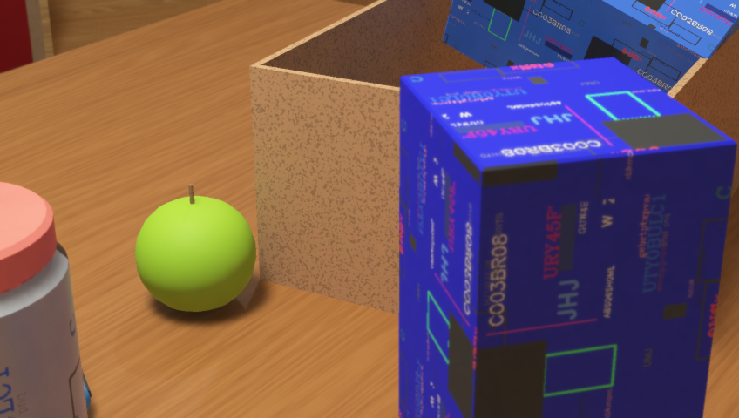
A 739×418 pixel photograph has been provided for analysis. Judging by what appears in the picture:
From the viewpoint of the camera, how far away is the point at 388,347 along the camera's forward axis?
59.7cm

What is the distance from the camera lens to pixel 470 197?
316mm

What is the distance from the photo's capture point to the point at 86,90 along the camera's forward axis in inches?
37.35

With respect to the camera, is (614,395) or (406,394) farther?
(406,394)

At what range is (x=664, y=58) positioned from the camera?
634mm

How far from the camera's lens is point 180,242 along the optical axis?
599mm

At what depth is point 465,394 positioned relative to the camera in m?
0.339

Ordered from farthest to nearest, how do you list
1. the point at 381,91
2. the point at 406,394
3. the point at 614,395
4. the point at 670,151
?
the point at 381,91
the point at 406,394
the point at 614,395
the point at 670,151

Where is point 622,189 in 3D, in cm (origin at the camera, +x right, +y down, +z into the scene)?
(6.5, -0.5, 31.7)

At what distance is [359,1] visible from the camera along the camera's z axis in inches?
77.26

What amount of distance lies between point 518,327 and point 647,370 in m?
0.044

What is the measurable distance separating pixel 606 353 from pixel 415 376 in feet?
0.250

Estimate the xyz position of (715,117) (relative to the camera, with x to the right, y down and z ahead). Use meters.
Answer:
(0.186, -0.049, 0.662)

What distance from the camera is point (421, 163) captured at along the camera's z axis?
14.07 inches

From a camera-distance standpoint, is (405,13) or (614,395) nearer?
(614,395)

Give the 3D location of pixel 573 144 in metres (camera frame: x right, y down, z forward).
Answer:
(0.053, -0.017, 0.318)

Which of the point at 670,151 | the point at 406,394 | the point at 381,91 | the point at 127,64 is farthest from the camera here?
the point at 127,64

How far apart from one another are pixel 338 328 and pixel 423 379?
23.3cm

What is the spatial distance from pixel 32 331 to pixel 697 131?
0.221m

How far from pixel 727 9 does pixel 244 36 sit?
52.9 cm

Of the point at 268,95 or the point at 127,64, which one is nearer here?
the point at 268,95

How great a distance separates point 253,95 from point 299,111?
0.027 m

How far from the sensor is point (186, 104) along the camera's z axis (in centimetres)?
91.8
